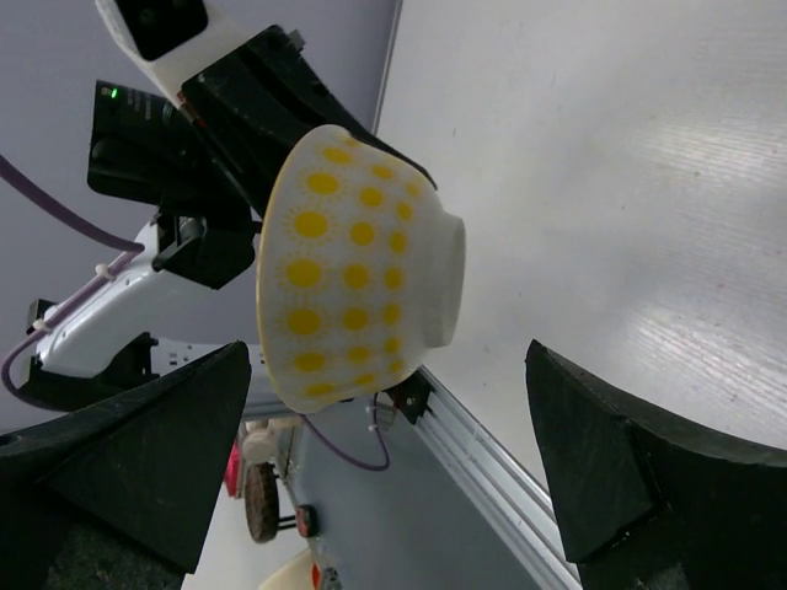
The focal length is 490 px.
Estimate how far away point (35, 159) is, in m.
0.660
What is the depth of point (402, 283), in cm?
16.2
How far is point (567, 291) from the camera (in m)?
0.462
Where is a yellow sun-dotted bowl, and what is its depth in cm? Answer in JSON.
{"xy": [362, 257], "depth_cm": 15.5}
